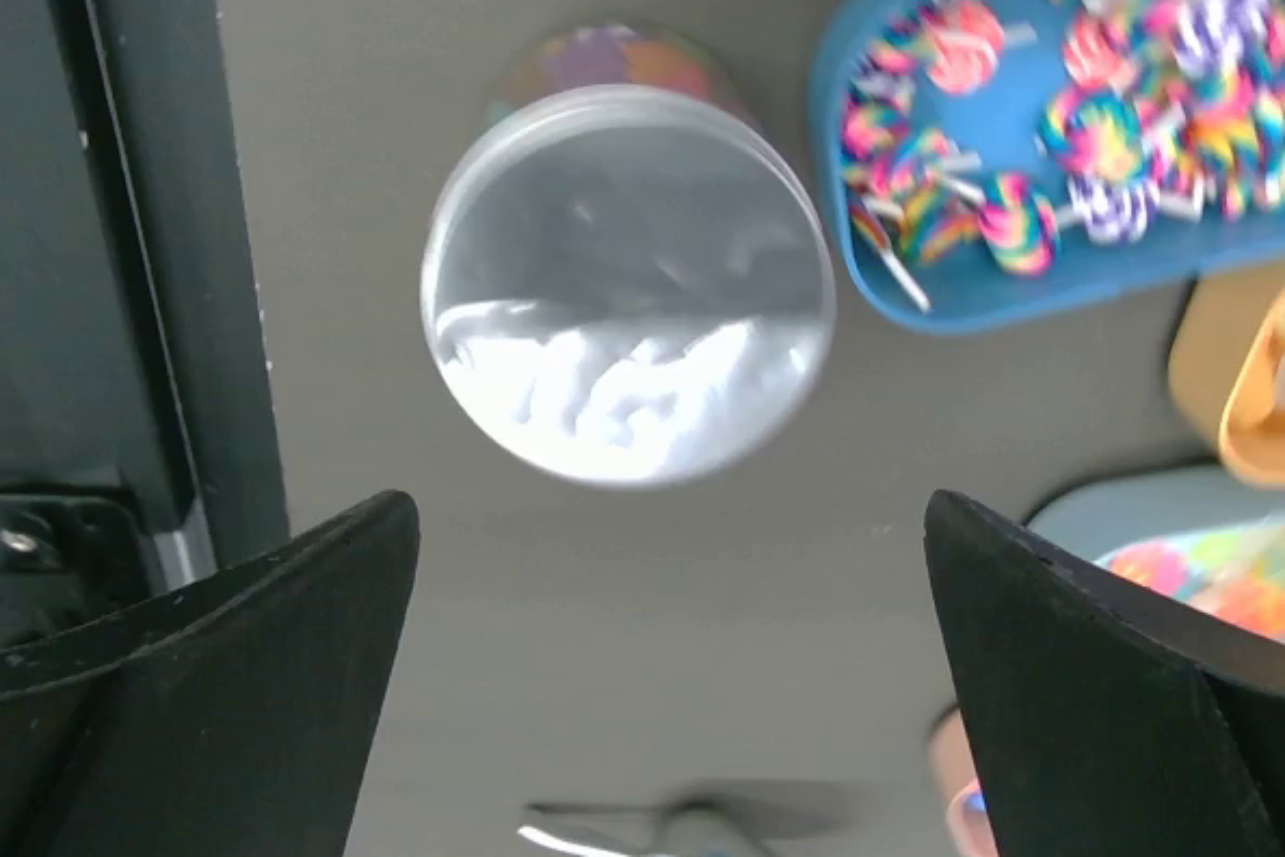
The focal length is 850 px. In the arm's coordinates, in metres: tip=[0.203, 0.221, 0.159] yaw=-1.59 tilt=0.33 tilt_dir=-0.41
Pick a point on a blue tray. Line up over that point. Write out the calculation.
Blue tray: at (991, 122)
Going straight down, the gripper lands at: (649, 391)
Gap right in the picture ≈ 0.116 m
Gap up in the picture ≈ 0.029 m
Picture right, in the arm's axes = (cos(yaw), sin(yaw)) = (cos(-1.59), sin(-1.59)) = (-0.019, -1.000)
Picture up, in the arm's axes = (-sin(yaw), cos(yaw)) = (1.000, -0.019)
Move = gap right × picture right + gap up × picture up = 0.116 × (-0.019, -1.000) + 0.029 × (1.000, -0.019) = (0.027, -0.117) m
New position = tip + move = (0.203, 0.221) + (0.027, -0.117) = (0.230, 0.104) m
Length of the move = √(0.027² + (-0.117)²) = 0.120 m
Already lined up (within 0.02 m)? 0.120 ≥ 0.02, so no
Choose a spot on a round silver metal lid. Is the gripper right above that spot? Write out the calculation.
Round silver metal lid: at (632, 301)
Going straight down, the gripper lands at: (649, 391)
Gap right in the picture ≈ -0.002 m
Gap up in the picture ≈ 0.021 m
Picture right, in the arm's axes = (cos(yaw), sin(yaw)) = (cos(-1.59), sin(-1.59)) = (-0.019, -1.000)
Picture up, in the arm's axes = (-sin(yaw), cos(yaw)) = (1.000, -0.019)
Move = gap right × picture right + gap up × picture up = -0.002 × (-0.019, -1.000) + 0.021 × (1.000, -0.019) = (0.021, 0.002) m
New position = tip + move = (0.203, 0.221) + (0.021, 0.002) = (0.224, 0.223) m
Length of the move = √(0.021² + 0.002²) = 0.021 m
Lined up (within 0.02 m)? 0.021 ≥ 0.02, so no
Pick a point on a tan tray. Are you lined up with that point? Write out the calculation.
Tan tray: at (1219, 364)
Going straight down, the gripper lands at: (649, 391)
Gap right in the picture ≈ 0.205 m
Gap up in the picture ≈ -0.047 m, ignoring height (the point only appears above the landing spot because of the viewpoint)
Picture right, in the arm's axes = (cos(yaw), sin(yaw)) = (cos(-1.59), sin(-1.59)) = (-0.019, -1.000)
Picture up, in the arm's axes = (-sin(yaw), cos(yaw)) = (1.000, -0.019)
Move = gap right × picture right + gap up × picture up = 0.205 × (-0.019, -1.000) + (-0.047) × (1.000, -0.019) = (-0.051, -0.204) m
New position = tip + move = (0.203, 0.221) + (-0.051, -0.204) = (0.152, 0.017) m
Length of the move = √((-0.051)² + (-0.204)²) = 0.210 m
Lined up (within 0.02 m)? 0.210 ≥ 0.02, so no
